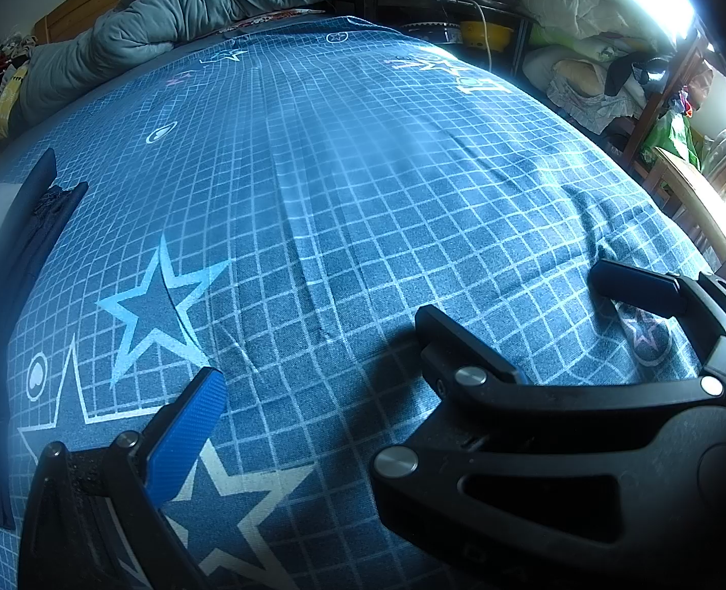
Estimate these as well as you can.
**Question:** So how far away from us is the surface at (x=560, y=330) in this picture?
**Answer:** 15.5 centimeters

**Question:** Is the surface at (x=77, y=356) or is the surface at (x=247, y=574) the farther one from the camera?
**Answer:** the surface at (x=77, y=356)

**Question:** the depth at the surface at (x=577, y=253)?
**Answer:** 18.7 centimeters

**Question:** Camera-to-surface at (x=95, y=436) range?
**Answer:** 11.9 centimeters

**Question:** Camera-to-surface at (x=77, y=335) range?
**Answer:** 15.4 centimeters

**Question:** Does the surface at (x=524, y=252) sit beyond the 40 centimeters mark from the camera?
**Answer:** no

